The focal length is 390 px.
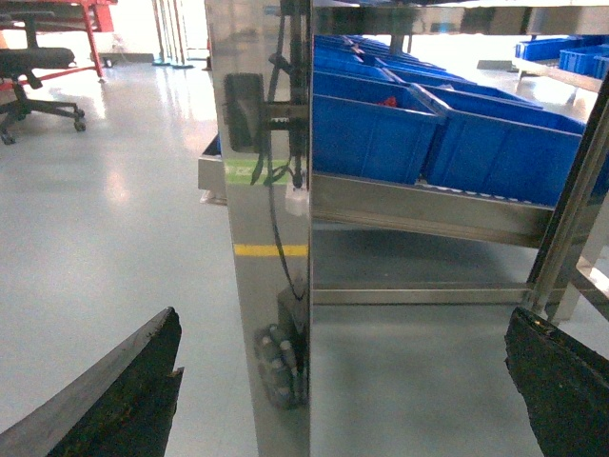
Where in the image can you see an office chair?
(37, 82)

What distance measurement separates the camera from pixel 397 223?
2.855 feet

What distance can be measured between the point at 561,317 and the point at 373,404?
1.603 feet

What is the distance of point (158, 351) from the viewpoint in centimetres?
8.6

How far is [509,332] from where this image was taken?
3.89 inches

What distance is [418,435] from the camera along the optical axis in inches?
26.42

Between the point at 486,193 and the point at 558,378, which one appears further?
the point at 486,193

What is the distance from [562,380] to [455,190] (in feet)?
2.79

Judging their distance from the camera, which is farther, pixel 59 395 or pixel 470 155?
pixel 470 155

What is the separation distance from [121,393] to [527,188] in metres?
0.99

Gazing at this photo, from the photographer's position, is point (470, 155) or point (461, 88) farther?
point (461, 88)

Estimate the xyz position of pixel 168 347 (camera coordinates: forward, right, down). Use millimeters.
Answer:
(93, -34, 27)

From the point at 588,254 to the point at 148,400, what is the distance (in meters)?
0.91

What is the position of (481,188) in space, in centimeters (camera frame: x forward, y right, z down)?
(89.4, 39.8, -11.3)

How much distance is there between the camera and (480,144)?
2.729 ft

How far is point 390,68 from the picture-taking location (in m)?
1.56

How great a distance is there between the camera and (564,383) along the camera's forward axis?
0.261 feet

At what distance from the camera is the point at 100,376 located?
0.07m
